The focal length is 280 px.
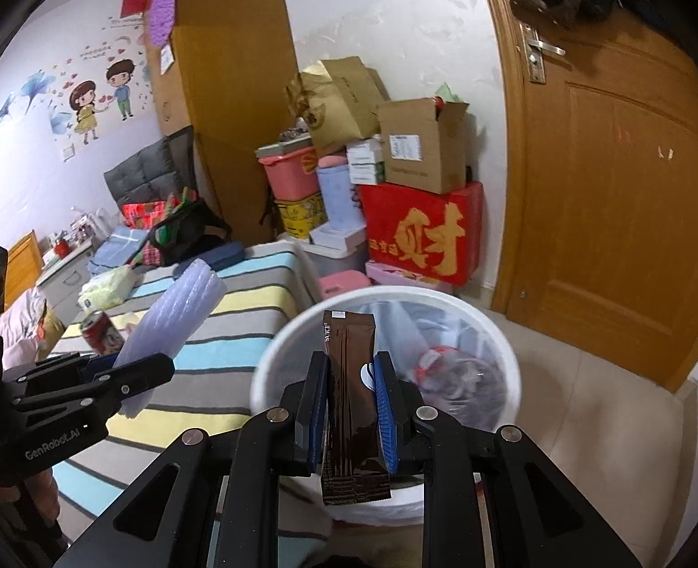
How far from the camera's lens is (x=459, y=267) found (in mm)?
830

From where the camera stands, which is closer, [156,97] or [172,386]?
[172,386]

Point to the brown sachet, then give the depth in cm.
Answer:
(352, 400), 10.6 cm

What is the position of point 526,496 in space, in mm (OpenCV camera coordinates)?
(41, 48, 40)

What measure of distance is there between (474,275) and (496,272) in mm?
93

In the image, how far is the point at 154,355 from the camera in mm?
128

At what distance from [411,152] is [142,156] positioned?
36.01 inches

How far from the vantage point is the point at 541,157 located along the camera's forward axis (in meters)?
0.564

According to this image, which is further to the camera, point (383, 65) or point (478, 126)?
point (383, 65)

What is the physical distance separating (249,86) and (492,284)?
1.255m

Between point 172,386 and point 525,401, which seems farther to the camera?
point 525,401

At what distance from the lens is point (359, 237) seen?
1.034 metres

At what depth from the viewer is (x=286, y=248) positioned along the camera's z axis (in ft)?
1.581

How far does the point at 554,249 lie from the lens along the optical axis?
66.2cm

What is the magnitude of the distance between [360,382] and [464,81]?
2.911ft

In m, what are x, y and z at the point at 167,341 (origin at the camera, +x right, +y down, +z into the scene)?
(-0.106, 0.032, 0.136)

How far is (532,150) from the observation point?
22.58 inches

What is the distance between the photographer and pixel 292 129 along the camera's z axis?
3.473 feet
